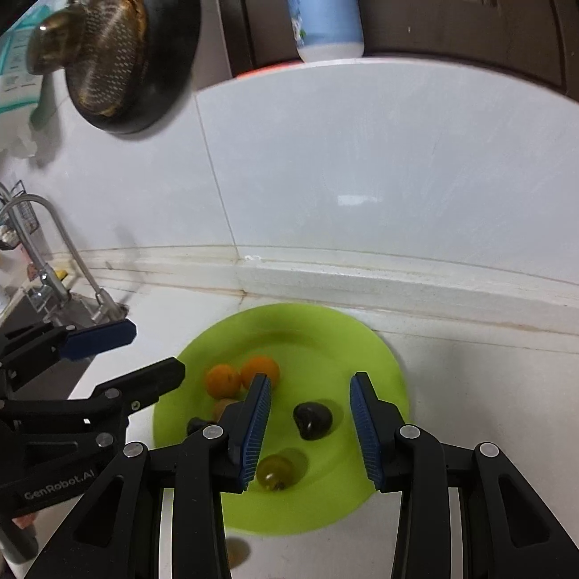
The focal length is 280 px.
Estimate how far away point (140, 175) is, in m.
0.270
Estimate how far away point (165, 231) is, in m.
0.328
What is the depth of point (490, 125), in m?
0.143
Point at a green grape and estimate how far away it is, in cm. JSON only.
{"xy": [275, 472], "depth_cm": 15.8}
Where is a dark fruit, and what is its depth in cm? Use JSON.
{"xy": [313, 420], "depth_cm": 18.5}
